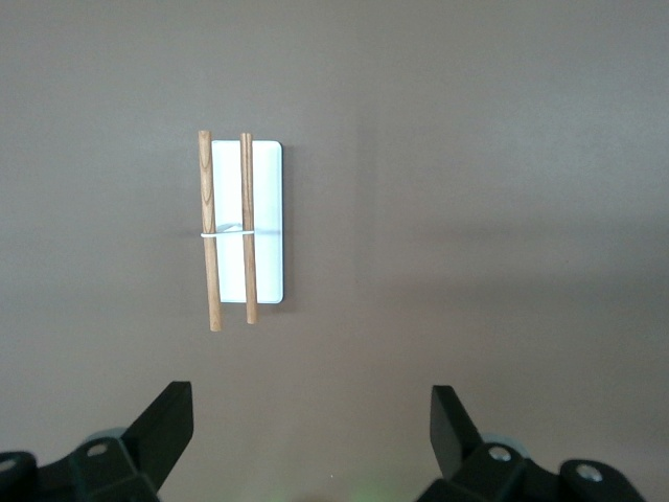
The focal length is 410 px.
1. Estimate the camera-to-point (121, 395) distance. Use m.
0.662
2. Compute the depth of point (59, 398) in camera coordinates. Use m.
0.666
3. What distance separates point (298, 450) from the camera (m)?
0.667
